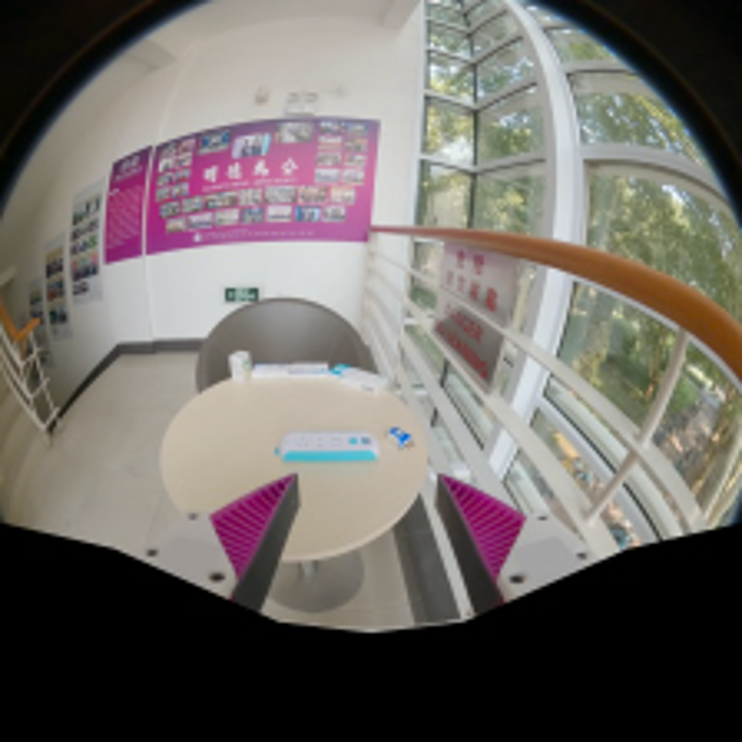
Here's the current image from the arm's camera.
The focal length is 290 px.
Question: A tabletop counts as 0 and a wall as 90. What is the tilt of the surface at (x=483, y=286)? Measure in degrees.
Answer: 90 deg

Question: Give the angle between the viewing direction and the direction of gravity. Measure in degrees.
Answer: 62 deg

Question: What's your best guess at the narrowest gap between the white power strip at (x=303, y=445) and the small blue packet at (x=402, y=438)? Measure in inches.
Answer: 2.0 inches

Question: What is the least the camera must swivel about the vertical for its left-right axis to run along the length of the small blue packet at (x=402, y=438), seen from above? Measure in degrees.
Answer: 5 deg

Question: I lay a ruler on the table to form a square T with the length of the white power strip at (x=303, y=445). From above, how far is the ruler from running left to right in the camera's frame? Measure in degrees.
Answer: 81 deg

